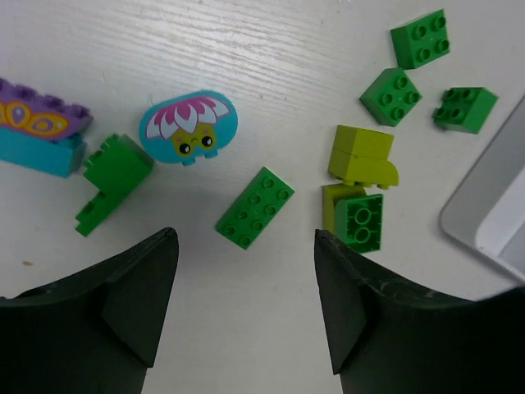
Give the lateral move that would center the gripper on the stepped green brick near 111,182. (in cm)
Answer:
8.8 cm to the left
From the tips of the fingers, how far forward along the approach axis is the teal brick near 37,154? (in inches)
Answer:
2.3 in
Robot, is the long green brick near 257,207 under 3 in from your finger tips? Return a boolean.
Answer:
false
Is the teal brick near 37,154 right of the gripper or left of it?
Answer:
left
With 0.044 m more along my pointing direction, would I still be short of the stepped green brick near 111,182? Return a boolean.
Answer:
true
